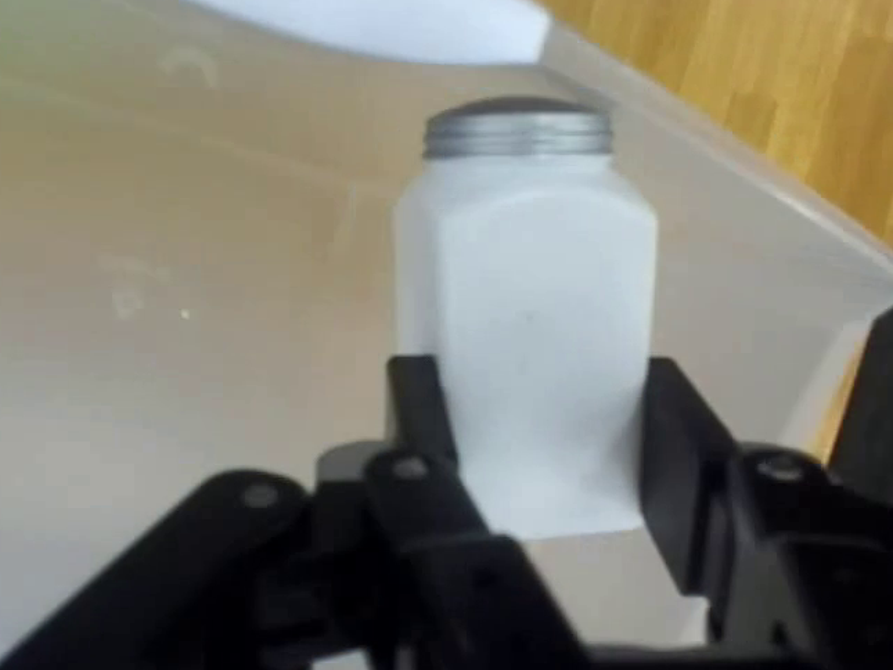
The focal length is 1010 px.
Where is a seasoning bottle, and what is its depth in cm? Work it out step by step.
Position in the image: (543, 327)
Edges: (395, 319), (652, 319)
Size in pixels = 652 - 395 = 257 px
True size ≈ 4.0 cm
Depth = focal length × true size / size in pixels = 1010 × 4.0 / 257 = 15.7 cm
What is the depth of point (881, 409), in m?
1.580
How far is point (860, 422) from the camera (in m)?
1.578
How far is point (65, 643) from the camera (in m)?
0.095
